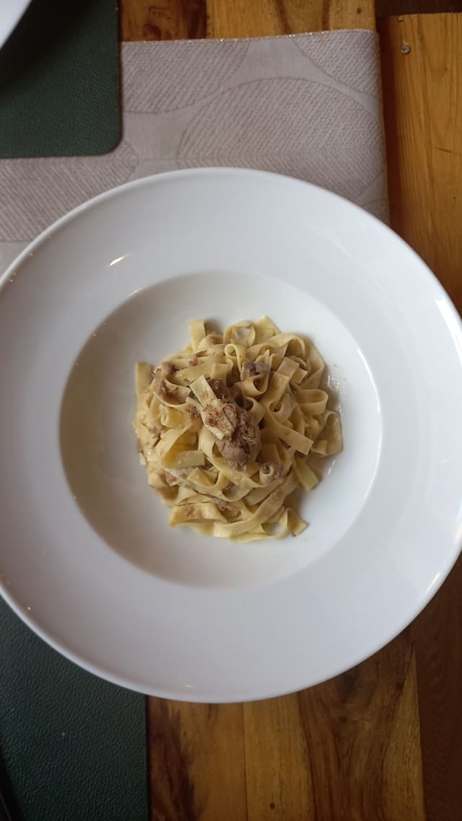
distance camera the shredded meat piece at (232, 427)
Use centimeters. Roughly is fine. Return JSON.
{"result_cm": 41}
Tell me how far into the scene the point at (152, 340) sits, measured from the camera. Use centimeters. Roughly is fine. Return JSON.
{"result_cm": 45}
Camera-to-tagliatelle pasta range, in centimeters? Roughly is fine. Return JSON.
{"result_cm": 41}
